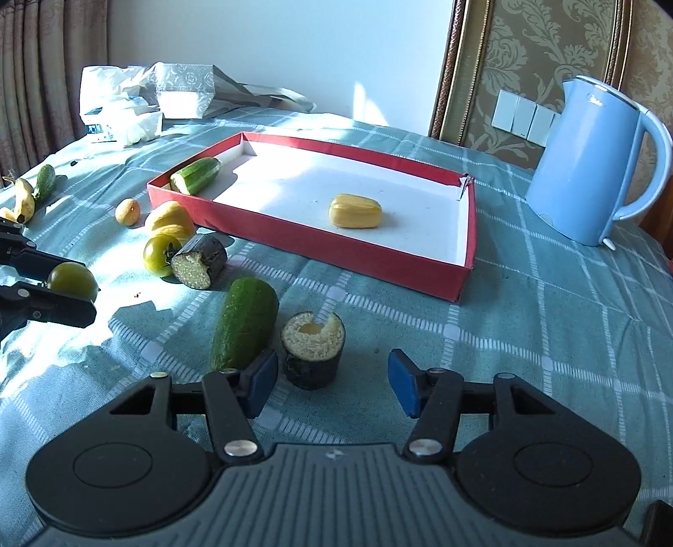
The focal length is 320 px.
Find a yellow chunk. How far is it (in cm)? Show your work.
Position in the image: (349, 211)
Opposite edges: (329, 209), (382, 214)
Span in pixels = √((382 − 329)² + (214 − 209)²) = 53 px
Real span ≈ 4.9 cm
Distance = focal length × real span / span in pixels = 320 × 4.9 / 53 = 29.6 cm
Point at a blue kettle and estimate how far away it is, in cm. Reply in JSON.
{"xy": [585, 169], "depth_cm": 30.5}
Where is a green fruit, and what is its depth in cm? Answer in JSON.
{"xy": [71, 278], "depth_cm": 13.3}
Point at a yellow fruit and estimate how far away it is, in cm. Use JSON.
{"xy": [127, 213], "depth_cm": 26.4}
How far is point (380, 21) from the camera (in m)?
0.546
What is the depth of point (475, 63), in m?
0.487
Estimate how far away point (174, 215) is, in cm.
23.2
